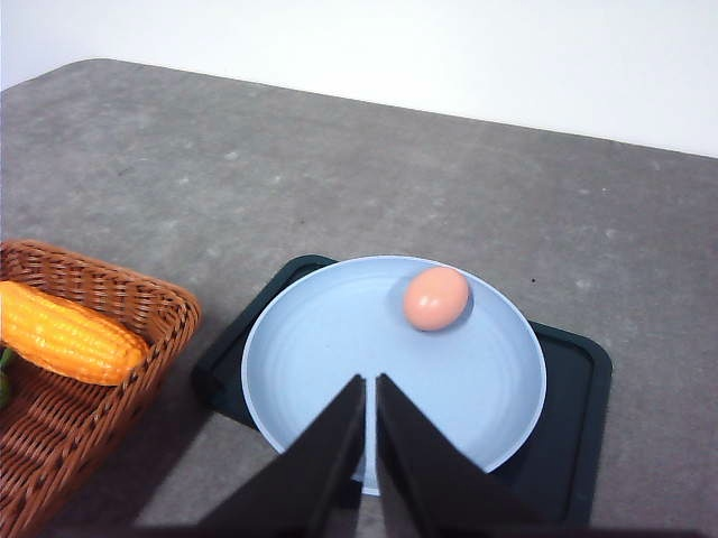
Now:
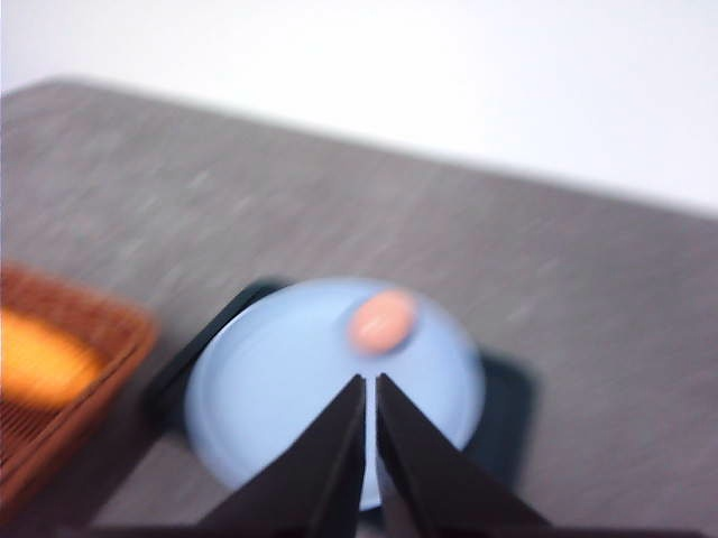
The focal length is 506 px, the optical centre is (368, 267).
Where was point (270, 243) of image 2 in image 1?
[310, 218]
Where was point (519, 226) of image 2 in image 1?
[576, 191]
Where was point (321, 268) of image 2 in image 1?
[364, 242]
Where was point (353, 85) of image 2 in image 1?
[389, 49]
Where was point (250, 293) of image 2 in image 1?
[290, 271]
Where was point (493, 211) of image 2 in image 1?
[545, 176]
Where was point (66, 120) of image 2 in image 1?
[96, 101]
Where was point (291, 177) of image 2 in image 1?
[327, 149]
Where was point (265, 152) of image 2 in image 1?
[298, 125]
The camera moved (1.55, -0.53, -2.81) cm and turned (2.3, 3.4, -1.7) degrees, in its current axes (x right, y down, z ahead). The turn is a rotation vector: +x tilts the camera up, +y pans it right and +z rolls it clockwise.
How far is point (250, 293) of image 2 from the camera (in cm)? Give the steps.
Same point in image 1: (290, 271)
Lens distortion: small
Corrected for the turn = (290, 271) rotated by (-2.3, -3.4, 1.7) degrees = (258, 289)
Parallax in x = 258 − 250 = 8 px, too small to triangulate
Depth ≈ 45.6 cm
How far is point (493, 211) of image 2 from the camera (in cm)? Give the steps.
Same point in image 1: (545, 176)
Lens distortion: small
Corrected for the turn = (545, 176) rotated by (-2.3, -3.4, 1.7) degrees = (513, 203)
Parallax in x = 513 − 493 = 20 px
Pixels from centre = 513 − 368 = 145 px
Depth = (focal length × move right − pixels from centre × move ahead) ÷ parallax = (506 × 1.55 − 145 × (-2.81)) ÷ 20 = (784.3 − (-407.45)) ÷ 20 = 1191.75 ÷ 20 = 59.6 cm
